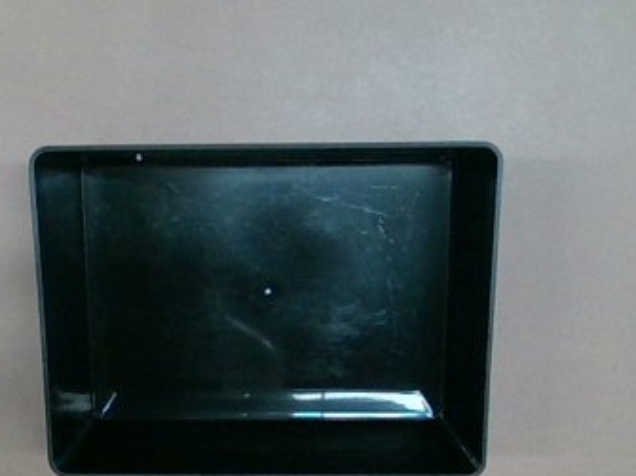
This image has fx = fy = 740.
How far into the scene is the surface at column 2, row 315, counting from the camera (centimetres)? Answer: 60.3cm
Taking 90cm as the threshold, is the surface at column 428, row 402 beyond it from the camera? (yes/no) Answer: No
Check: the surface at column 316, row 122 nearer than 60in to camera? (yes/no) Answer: Yes
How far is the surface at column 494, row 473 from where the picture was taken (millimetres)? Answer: 634mm
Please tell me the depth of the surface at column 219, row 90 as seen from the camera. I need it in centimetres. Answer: 59.1cm
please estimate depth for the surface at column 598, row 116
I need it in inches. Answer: 23.8in
